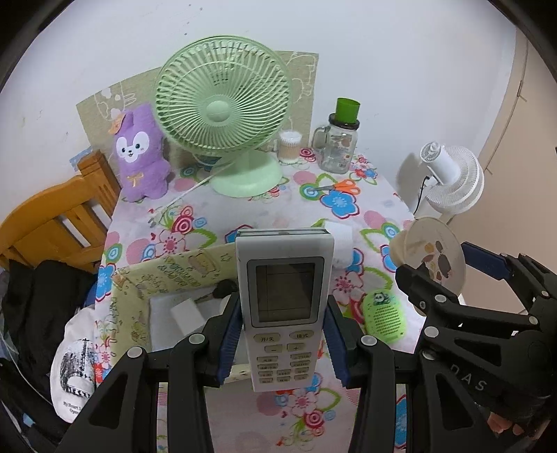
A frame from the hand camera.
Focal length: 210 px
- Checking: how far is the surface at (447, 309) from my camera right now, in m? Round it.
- It's 0.08 m away.
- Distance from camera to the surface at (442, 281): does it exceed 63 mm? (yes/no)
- yes
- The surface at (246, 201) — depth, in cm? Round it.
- That's 44 cm.
